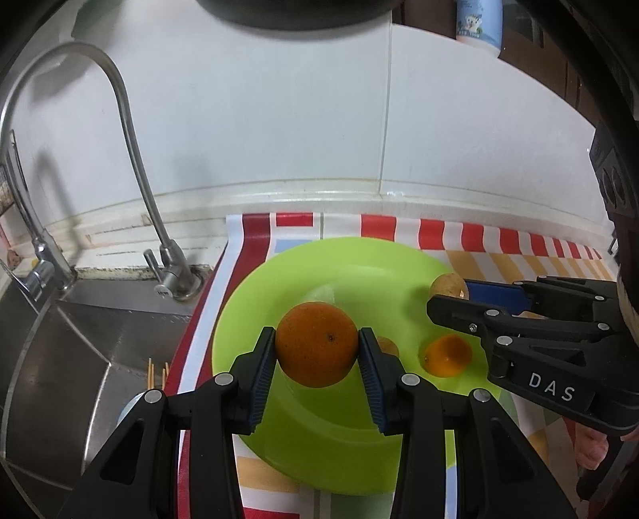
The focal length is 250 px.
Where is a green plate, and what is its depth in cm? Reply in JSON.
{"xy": [320, 436], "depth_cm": 12.1}
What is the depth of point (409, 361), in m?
0.161
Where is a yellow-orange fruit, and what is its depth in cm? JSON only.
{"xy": [316, 337], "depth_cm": 10.6}
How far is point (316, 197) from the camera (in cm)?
26.5
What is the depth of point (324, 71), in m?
0.178
